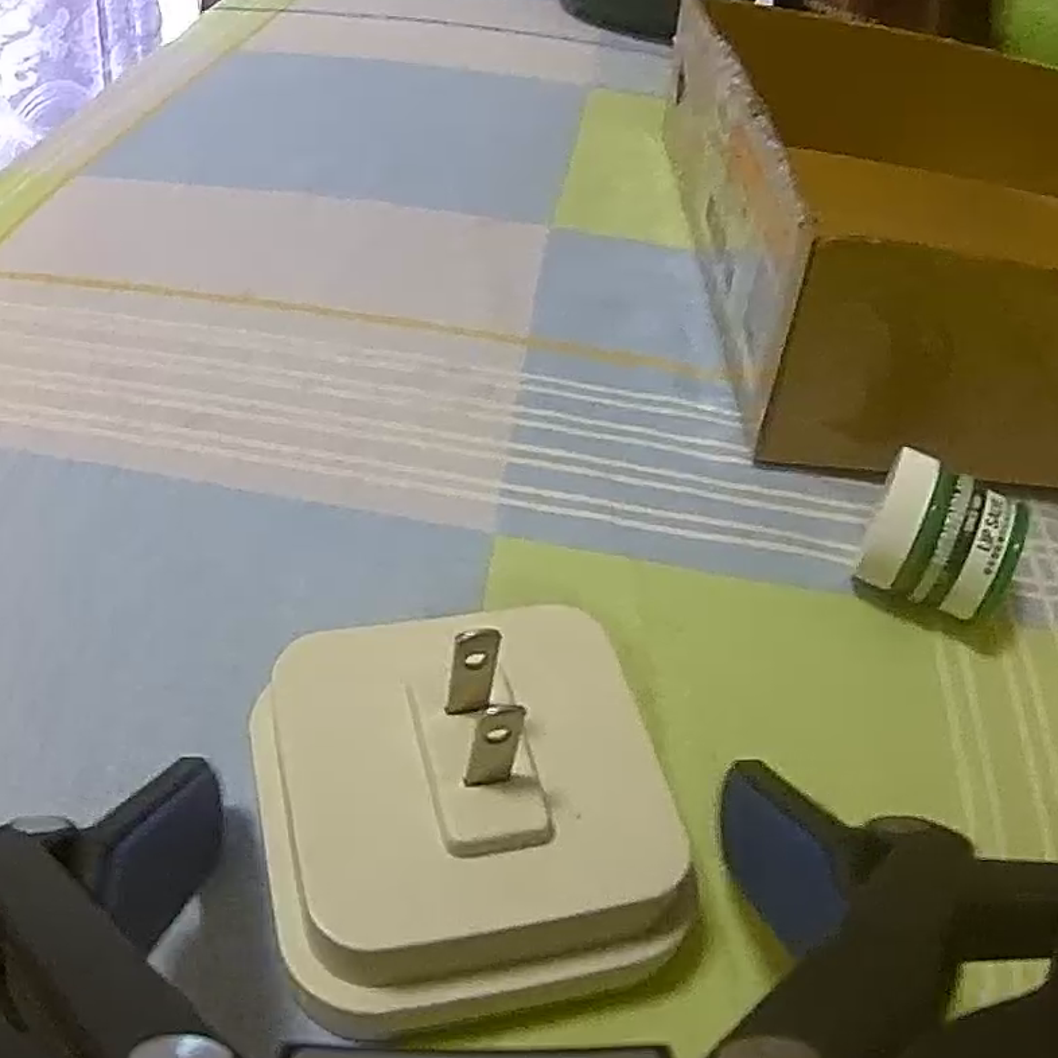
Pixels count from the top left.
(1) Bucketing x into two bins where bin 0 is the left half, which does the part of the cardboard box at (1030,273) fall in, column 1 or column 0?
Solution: column 1
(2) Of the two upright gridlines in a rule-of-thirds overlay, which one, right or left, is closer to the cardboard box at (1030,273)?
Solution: right
